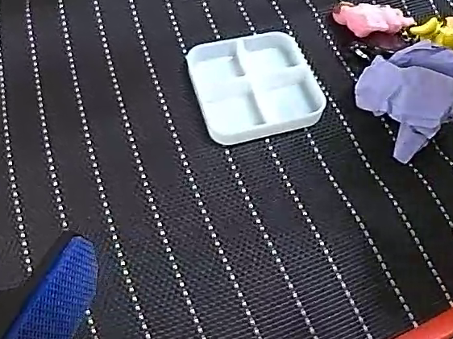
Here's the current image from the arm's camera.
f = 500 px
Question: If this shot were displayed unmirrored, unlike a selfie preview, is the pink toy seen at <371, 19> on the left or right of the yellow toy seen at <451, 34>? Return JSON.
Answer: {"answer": "left"}

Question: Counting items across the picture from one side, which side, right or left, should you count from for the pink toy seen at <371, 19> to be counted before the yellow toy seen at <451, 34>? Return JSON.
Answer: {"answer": "left"}

